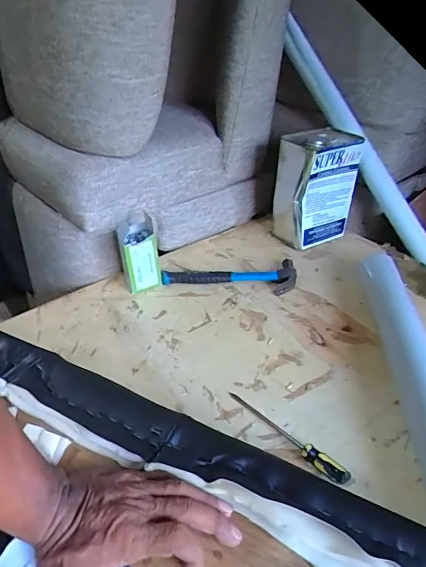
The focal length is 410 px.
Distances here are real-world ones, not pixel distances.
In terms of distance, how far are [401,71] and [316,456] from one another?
2.303 feet

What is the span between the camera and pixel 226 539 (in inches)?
13.82

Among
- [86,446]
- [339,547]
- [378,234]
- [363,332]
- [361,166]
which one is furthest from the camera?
[378,234]

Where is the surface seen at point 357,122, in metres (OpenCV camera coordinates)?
(0.311, -0.347, 0.876)

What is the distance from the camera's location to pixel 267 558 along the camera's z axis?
1.141ft

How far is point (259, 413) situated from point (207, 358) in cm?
12.8

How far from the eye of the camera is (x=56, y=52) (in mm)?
663

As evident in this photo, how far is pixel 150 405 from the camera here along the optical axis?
47.9 cm

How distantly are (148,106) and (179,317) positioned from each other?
36.7 cm

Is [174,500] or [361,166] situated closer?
[174,500]

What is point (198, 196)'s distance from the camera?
0.871 metres

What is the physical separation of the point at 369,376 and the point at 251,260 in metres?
0.350

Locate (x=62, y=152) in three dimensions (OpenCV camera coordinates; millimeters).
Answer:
(-277, -242, 753)

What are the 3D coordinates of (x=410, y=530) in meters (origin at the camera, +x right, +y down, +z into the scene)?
(0.177, 0.221, 0.365)

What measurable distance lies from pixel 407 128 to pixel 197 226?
485 mm

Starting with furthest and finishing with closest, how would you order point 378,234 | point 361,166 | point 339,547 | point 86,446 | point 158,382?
point 378,234, point 361,166, point 158,382, point 86,446, point 339,547

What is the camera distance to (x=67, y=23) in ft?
2.070

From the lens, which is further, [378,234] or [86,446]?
[378,234]

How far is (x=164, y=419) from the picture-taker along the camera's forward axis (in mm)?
458

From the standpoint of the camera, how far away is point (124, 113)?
26.89 inches

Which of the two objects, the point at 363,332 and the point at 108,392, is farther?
the point at 363,332

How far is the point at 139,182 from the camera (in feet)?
2.492

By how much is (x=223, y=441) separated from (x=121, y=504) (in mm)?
128
